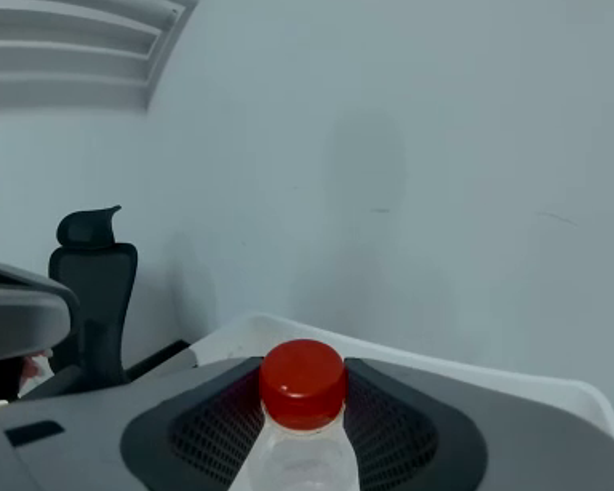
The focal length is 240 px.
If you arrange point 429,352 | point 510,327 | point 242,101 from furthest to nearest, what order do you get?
1. point 242,101
2. point 429,352
3. point 510,327

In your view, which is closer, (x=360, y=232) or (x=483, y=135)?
(x=483, y=135)

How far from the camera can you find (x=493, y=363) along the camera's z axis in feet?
1.78

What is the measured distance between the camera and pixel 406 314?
25.52 inches

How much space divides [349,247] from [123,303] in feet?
2.48

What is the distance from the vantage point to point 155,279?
1.39 m

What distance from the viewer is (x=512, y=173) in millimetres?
431

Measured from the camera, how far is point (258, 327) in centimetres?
27.4

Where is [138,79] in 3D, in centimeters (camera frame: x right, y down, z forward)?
(-94.5, -91.7, 102.0)

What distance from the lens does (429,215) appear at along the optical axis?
21.92 inches

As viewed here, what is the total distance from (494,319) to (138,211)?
1.67 m

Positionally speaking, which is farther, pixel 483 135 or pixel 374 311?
pixel 374 311

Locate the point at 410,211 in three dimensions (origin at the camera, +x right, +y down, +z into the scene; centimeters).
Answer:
(26.0, -8.3, 57.9)

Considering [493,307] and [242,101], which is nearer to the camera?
[493,307]

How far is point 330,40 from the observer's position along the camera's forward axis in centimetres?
55.2

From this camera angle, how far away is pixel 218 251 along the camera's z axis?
102.1 centimetres

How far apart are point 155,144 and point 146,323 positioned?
1102 millimetres

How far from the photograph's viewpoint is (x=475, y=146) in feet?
1.51

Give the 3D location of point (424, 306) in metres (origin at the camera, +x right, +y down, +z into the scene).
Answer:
(0.320, 0.168, 0.617)

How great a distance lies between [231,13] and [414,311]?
122.2 centimetres

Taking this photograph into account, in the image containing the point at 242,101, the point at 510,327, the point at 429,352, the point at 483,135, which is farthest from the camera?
the point at 242,101

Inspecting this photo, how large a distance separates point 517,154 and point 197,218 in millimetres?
1155

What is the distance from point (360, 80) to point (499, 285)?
62.9 centimetres
